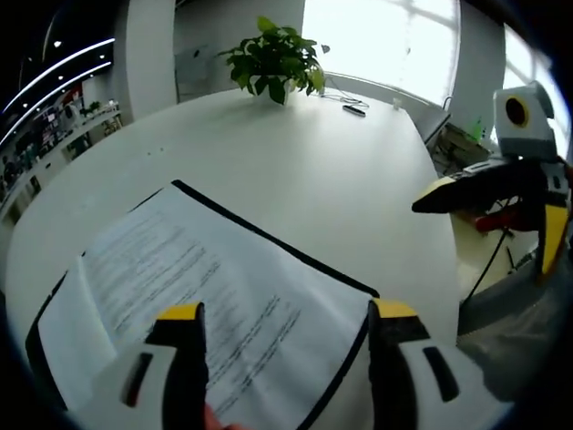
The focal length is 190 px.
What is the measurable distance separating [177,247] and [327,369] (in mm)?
179

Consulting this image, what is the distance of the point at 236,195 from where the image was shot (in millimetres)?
251

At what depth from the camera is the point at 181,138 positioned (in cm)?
40.4

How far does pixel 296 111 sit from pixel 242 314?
25.52 inches

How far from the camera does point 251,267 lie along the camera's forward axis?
0.166 meters

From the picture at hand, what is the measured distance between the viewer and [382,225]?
226 millimetres

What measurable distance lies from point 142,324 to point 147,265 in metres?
0.064

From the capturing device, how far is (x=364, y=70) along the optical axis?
5.074ft

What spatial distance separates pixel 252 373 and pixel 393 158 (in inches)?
18.17

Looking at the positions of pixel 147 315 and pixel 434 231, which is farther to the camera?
pixel 434 231

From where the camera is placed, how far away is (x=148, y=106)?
5.708 ft

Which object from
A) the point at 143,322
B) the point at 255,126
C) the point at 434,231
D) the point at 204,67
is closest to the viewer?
the point at 143,322

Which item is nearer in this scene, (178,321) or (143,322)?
(178,321)

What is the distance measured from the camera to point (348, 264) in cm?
18.4

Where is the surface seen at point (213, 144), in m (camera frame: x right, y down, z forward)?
(-0.156, -0.151, 0.371)

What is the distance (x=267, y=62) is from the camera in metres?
0.489

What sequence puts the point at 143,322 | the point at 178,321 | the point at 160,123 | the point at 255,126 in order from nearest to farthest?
the point at 178,321, the point at 143,322, the point at 255,126, the point at 160,123

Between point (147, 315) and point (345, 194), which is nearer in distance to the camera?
point (147, 315)

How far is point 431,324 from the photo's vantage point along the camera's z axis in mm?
129

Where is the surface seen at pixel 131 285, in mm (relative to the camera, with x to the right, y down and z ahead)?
(-153, 69, 134)

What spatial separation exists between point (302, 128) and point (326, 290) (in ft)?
1.380

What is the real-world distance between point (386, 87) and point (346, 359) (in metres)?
2.277

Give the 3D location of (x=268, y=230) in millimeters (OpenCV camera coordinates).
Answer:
(-20, 17, 211)
